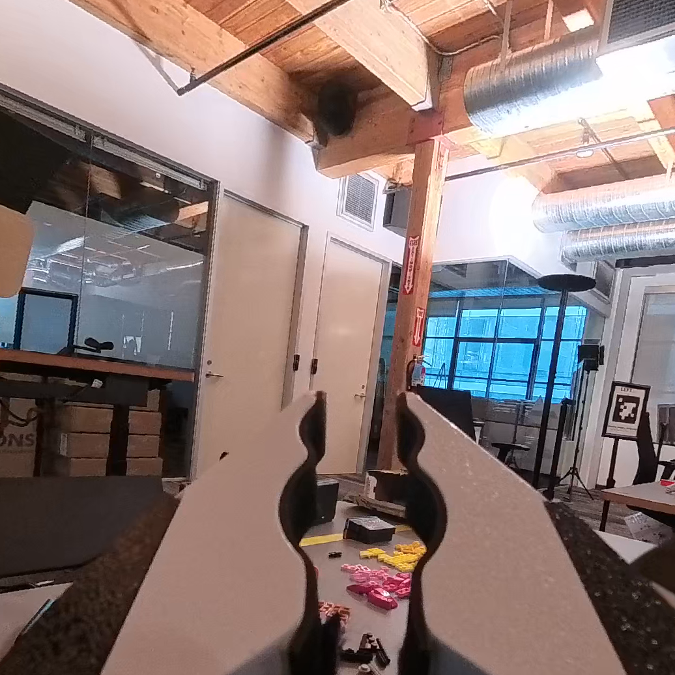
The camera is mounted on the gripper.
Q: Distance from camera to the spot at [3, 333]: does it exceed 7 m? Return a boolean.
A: False
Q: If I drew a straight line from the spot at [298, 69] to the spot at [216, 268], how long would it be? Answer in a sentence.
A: The distance of the spot at [298, 69] from the spot at [216, 268] is about 1.73 m.
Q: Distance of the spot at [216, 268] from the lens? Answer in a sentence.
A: The spot at [216, 268] appears at a camera distance of 4.65 m.
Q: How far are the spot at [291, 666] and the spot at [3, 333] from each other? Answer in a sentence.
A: The Euclidean distance from the spot at [291, 666] to the spot at [3, 333] measures 3.80 m.
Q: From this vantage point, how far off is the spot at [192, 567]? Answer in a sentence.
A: Looking through the camera, the spot at [192, 567] is about 0.08 m away.
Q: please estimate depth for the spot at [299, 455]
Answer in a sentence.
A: By my estimate, the spot at [299, 455] is 0.10 m from the camera.
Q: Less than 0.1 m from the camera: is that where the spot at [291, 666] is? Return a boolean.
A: True
